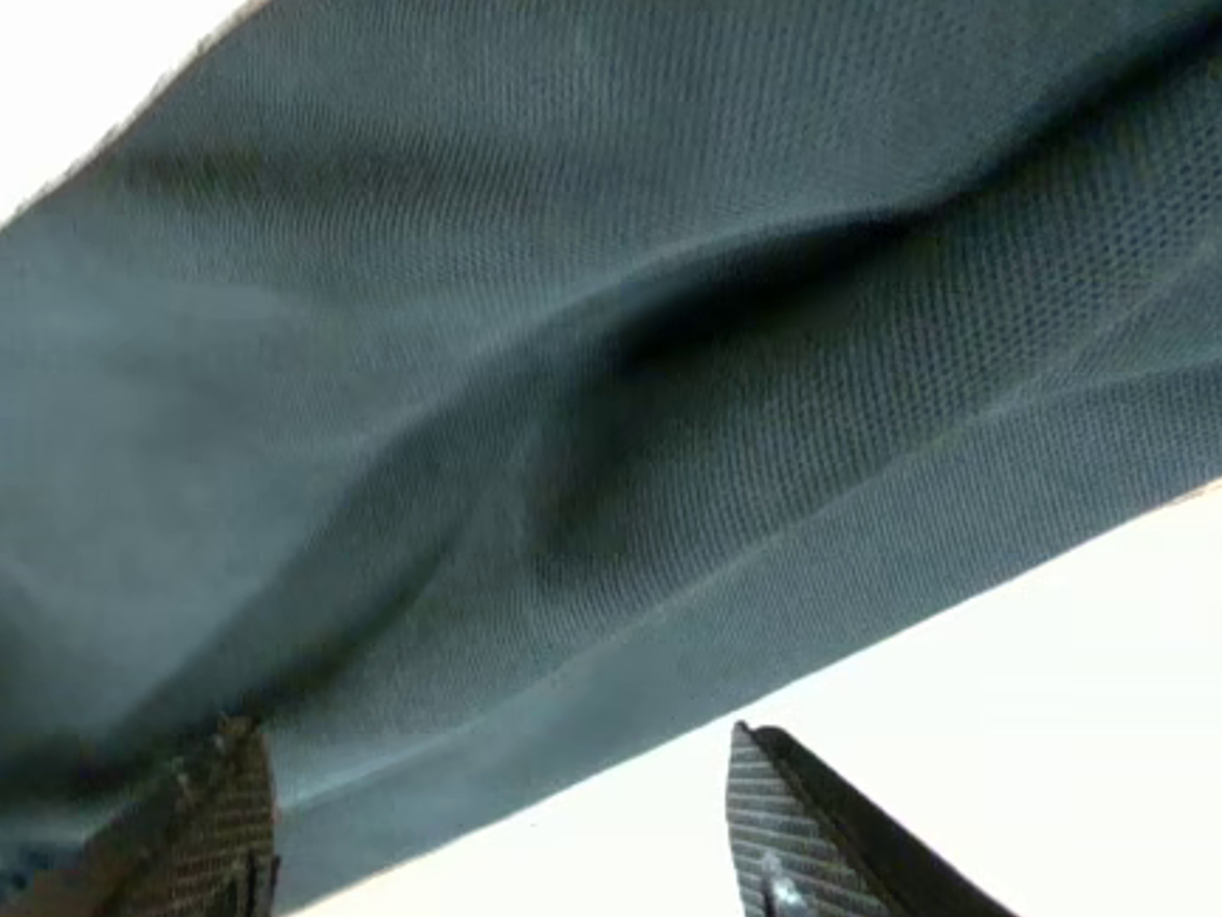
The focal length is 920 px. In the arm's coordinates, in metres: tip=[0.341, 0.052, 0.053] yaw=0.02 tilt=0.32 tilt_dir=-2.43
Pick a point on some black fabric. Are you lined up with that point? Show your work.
Black fabric: pixel (458, 472)
Going straight down, the gripper lands at: (623, 416)
Error right in the picture: about -0.023 m
Error up in the picture: about -0.007 m
Picture right, in the arm's axes = (cos(yaw), sin(yaw)) = (cos(0.02), sin(0.02)) = (1.000, 0.020)
Picture up, in the arm's axes = (-sin(yaw), cos(yaw)) = (-0.020, 1.000)
Move = error right * picture right + error up * picture up = -0.023 * (1.000, 0.020) + (-0.007) * (-0.020, 1.000) = (-0.023, -0.007) m
Goal = tip + move = (0.341, 0.052) + (-0.023, -0.007) = (0.318, 0.045) m
Distance to move = sqrt((-0.023)^2 + (-0.007)^2) = 0.024 m
Lined up (within 0.02 m)? 0.024 >= 0.02, so no
